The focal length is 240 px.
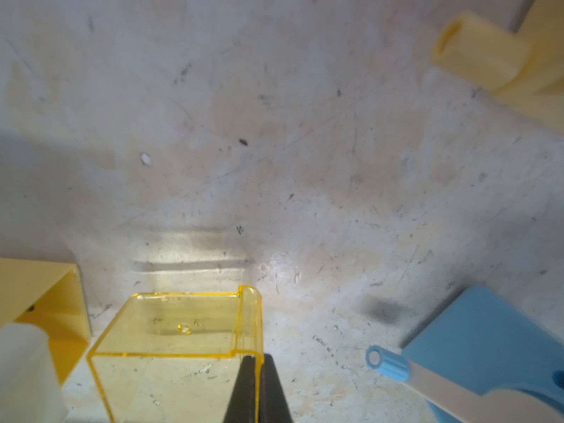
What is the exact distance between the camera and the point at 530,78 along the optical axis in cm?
6.8

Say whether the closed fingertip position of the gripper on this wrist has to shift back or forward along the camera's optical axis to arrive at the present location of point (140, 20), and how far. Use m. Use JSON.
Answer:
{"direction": "back", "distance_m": 0.020}

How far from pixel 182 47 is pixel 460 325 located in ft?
0.552

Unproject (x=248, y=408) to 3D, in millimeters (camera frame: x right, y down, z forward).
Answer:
(-10, 51, 64)

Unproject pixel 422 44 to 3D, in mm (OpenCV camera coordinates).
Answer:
(48, -53, 89)

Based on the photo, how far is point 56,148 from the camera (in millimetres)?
81

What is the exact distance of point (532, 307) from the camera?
147 millimetres

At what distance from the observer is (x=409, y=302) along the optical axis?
0.441ft

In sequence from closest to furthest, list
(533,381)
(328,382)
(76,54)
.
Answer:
(76,54), (533,381), (328,382)

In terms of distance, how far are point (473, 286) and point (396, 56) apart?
112 mm

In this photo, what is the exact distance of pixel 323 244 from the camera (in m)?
0.113

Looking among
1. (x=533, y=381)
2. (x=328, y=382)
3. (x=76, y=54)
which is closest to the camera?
(x=76, y=54)

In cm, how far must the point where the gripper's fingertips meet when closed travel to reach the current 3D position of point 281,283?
3.3

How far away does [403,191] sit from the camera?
0.109 m

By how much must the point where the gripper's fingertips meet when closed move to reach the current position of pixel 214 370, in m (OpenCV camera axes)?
(-0.030, 0.032, 0.037)

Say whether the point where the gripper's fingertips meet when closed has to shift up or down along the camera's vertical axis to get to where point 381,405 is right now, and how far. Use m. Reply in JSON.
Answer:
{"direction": "down", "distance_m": 0.072}

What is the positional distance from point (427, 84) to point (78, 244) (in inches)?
6.04

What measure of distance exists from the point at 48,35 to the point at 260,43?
6.8cm

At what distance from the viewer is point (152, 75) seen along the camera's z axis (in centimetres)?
7.8

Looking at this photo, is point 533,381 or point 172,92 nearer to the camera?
point 172,92

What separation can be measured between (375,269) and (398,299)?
25mm

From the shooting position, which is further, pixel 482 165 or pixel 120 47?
pixel 482 165

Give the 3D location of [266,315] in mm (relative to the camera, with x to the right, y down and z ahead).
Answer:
(-9, 52, 125)

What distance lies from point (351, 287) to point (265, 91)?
0.313 ft

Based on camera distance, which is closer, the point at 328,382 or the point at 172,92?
the point at 172,92

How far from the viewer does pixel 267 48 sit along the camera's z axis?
0.081 metres

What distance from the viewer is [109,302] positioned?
0.109m
